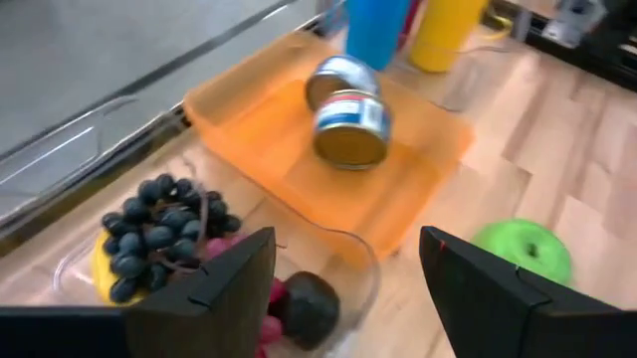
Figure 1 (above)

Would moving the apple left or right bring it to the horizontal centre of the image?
Left.
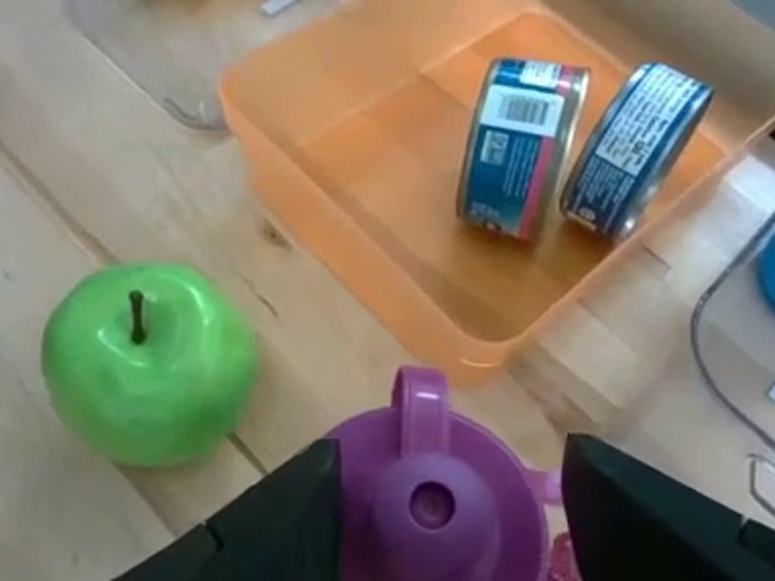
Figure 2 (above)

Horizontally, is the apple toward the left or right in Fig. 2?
Left.
